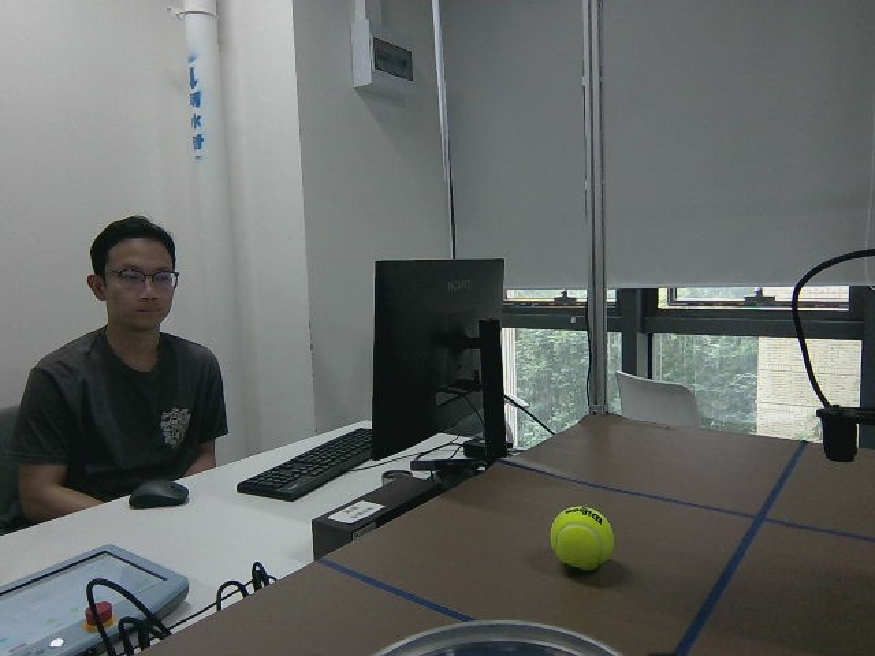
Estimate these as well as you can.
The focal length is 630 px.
If the gripper were directly over the ball but should be over the monitor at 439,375, which way should it shift to correct the error, right or left?
[A] left
[B] right
[A]
If you faced the camera, which of your ears, left or right, would be farther from the keyboard at 287,481?
[A] right
[B] left
[B]
Starting above the monitor, does the gripper need to move left in the image to reach the ball?
[A] no
[B] yes
[A]
If the camera faces along -z, as in OpenGL, which would have the larger z coordinate, the monitor or the ball?
[A] the monitor
[B] the ball
[B]
Is the sign of range_to(the monitor) minus range_to(the ball) negative or positive?
[A] positive
[B] negative
[A]
